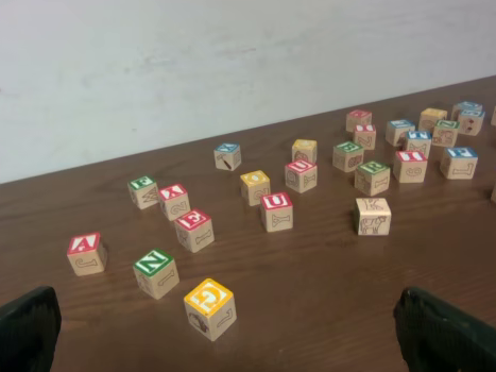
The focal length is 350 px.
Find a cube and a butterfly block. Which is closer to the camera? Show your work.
Cube: pixel (154, 268), depth ≈ 31.2 cm
Butterfly block: pixel (86, 253), depth ≈ 34.4 cm
Depths: 31.2 < 34.4
Closer: cube
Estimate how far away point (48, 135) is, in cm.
56.0
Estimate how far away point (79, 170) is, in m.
0.58
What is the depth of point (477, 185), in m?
0.41
